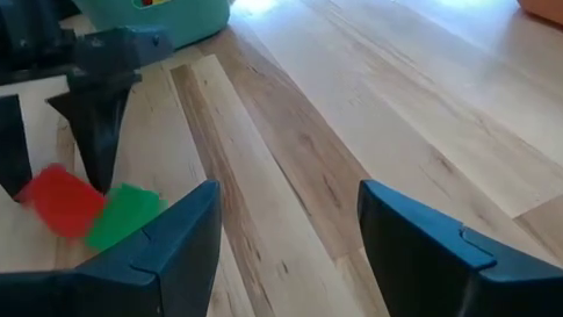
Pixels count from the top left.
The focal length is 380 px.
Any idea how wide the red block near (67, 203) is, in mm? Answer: 30
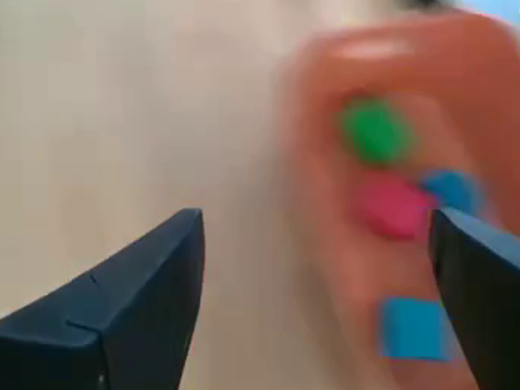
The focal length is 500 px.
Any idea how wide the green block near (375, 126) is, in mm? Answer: 42
